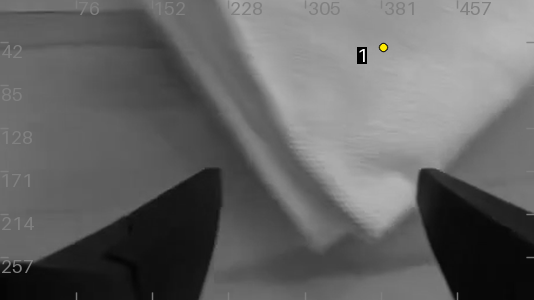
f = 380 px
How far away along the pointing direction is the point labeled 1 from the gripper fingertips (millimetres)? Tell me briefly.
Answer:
The point labeled 1 is 56mm ahead.
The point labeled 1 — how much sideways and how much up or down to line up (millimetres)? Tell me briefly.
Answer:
26mm right and 31mm up, roughly.
